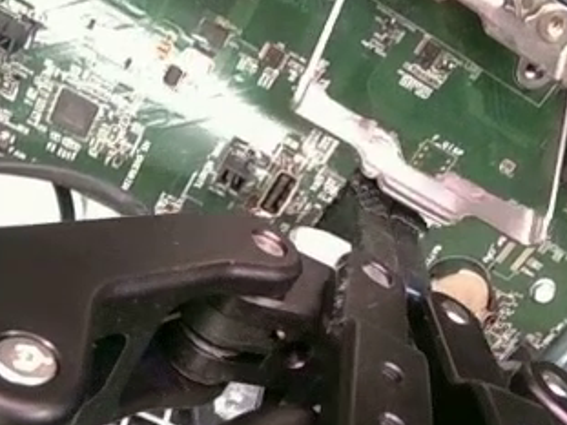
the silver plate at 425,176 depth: 20.0cm
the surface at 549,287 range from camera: 21.8cm
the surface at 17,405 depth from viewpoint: 6.5cm
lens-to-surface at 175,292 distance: 9.8cm
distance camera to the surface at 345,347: 9.4cm
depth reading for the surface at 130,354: 10.0cm
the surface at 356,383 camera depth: 8.5cm
